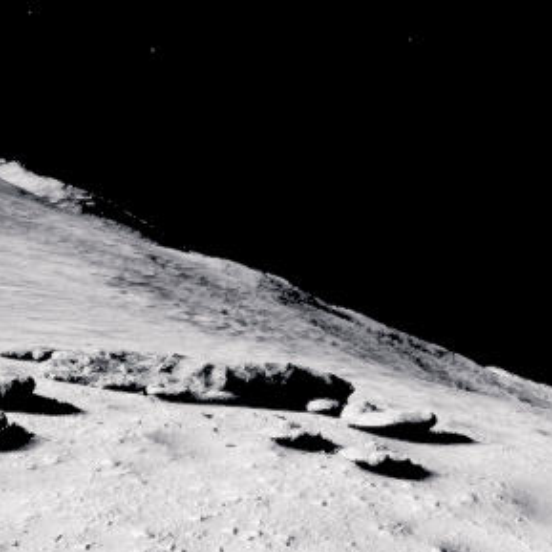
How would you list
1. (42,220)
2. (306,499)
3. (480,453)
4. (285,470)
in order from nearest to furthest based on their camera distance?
(306,499) < (285,470) < (480,453) < (42,220)

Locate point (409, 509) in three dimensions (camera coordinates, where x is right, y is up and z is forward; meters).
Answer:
(0.85, -1.48, 3.61)

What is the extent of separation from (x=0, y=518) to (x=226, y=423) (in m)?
3.09

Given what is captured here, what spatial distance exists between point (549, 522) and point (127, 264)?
196 ft

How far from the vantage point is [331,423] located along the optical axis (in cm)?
659

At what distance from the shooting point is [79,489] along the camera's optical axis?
3534mm

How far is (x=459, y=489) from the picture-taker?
4.19 metres

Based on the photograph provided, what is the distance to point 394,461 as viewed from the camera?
14.6 ft

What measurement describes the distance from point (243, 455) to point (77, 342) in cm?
903

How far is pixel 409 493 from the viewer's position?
3968 millimetres

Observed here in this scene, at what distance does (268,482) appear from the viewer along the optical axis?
3.94 metres

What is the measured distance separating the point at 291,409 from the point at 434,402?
385 centimetres

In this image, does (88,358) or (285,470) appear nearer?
(285,470)

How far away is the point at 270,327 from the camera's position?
158 ft

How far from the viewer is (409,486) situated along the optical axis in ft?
13.7

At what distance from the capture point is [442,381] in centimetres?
6747

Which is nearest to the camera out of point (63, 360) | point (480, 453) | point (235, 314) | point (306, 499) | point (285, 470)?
point (306, 499)

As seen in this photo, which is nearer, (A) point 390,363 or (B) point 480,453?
(B) point 480,453

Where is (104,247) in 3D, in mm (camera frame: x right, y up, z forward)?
(-18547, 2347, 70249)

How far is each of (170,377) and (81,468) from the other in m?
3.59

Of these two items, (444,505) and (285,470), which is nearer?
(444,505)

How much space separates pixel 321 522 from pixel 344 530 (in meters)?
0.15

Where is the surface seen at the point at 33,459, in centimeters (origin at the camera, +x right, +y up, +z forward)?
(-164, -127, 411)
